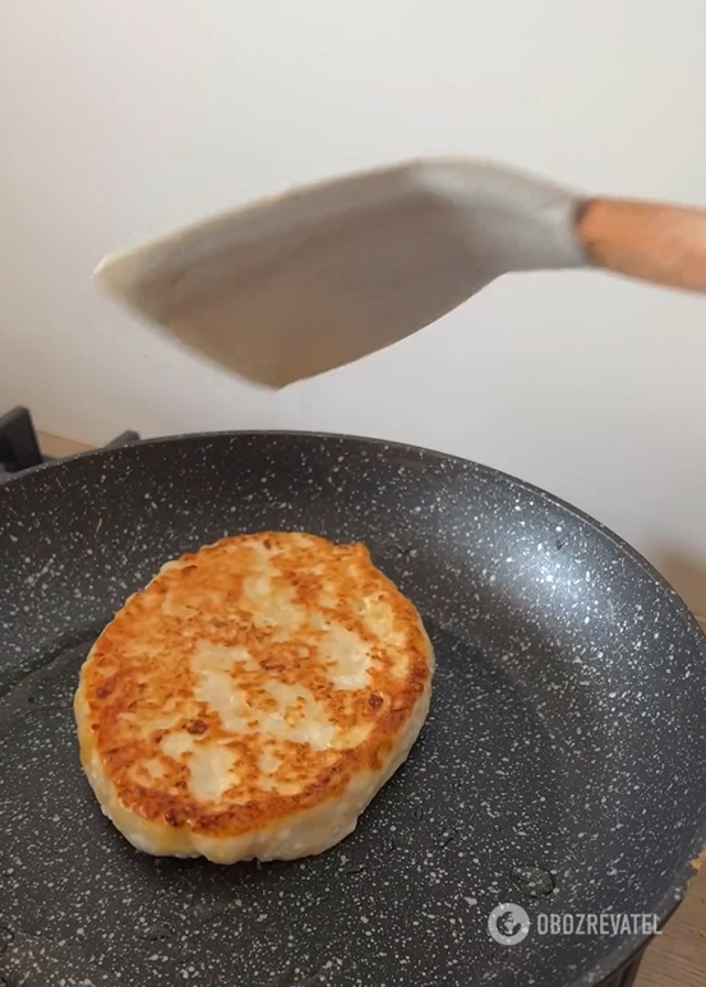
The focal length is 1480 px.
depth to the spatula blade	0.333 m
depth reading for the spot at pixel (501, 681)	0.411 m
Euclidean the spatula blade @ (330, 266)–the spot at pixel (220, 562)	0.115 m
straight-line distance the spot at pixel (341, 612) to the spot at pixel (567, 241)	0.136 m
camera depth of the spot at pixel (341, 612)	0.402 m
